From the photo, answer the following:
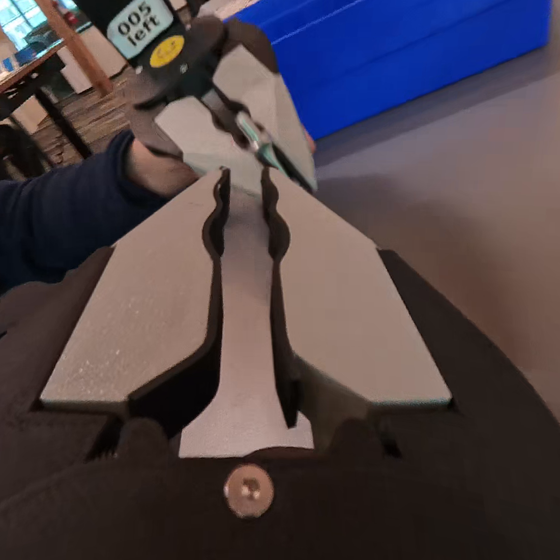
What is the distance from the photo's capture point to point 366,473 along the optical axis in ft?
0.189

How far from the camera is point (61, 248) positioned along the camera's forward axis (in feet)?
1.181

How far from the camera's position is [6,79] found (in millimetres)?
1816

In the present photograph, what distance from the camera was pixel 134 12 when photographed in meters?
0.208

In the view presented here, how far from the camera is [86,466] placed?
55 millimetres

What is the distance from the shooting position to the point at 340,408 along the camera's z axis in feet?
0.238

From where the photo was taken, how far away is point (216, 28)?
212 mm

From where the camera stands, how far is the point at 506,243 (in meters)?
0.227

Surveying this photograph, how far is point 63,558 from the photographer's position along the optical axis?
48 mm
